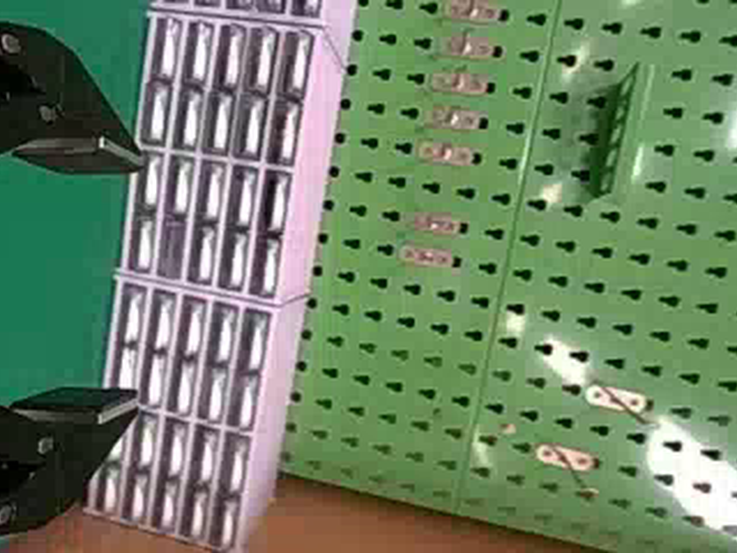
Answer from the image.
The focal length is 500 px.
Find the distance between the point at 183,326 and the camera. 623 millimetres or so.
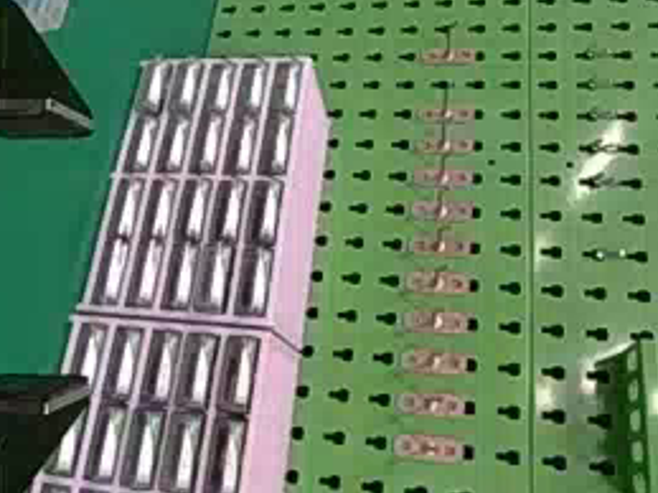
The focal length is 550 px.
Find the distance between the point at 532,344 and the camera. 657 millimetres or so.
